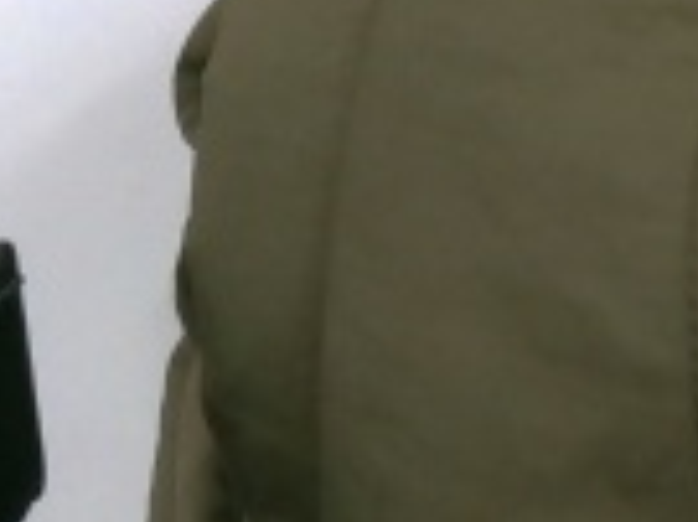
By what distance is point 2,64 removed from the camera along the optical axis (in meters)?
0.352

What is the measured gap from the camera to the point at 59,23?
0.357 meters

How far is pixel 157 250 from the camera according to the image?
0.320 m

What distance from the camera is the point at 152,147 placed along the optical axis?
33.4 centimetres

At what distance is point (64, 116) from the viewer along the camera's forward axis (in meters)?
0.342

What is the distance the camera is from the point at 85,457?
298 millimetres

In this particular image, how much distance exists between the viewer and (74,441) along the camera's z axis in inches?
11.80
